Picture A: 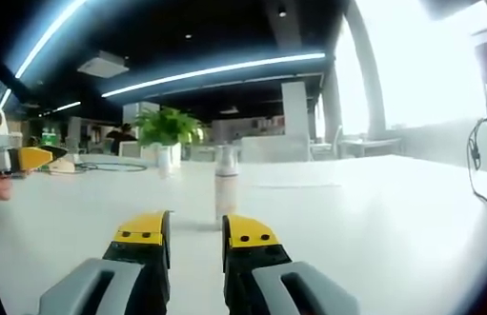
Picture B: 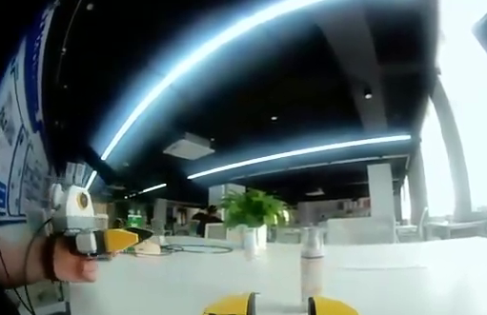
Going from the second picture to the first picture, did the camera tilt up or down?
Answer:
down
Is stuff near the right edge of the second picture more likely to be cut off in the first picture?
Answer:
no
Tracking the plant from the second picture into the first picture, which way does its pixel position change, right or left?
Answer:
left
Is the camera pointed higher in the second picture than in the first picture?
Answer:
yes
